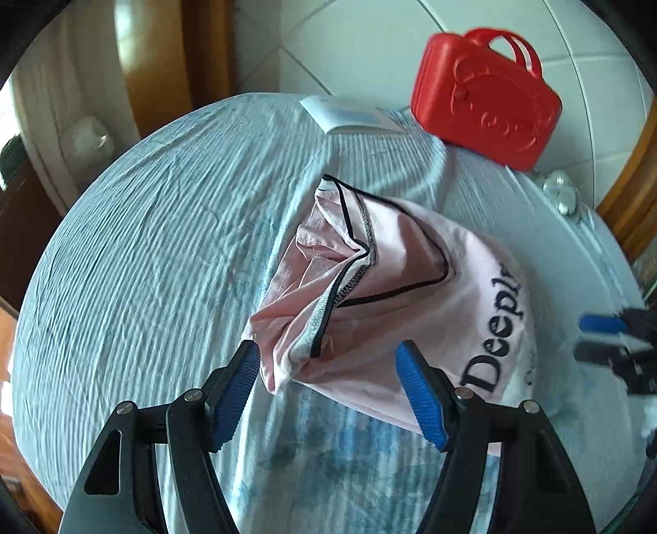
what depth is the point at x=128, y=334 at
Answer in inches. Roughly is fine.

7

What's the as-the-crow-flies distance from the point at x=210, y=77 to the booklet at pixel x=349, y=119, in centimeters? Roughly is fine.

57

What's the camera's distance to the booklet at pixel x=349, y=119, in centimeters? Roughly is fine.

41

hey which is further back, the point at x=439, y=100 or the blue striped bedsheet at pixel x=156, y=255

point at x=439, y=100

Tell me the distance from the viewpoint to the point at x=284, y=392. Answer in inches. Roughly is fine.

7

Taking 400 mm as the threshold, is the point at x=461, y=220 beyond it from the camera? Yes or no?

no

